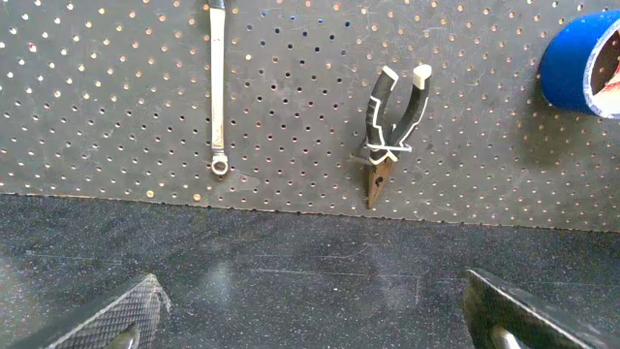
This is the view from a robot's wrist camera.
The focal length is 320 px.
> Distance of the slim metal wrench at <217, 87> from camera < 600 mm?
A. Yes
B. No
A
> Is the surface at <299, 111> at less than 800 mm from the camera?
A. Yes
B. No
A
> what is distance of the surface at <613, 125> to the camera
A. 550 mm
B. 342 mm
B
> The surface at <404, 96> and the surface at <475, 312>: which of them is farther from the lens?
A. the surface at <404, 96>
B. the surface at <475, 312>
A
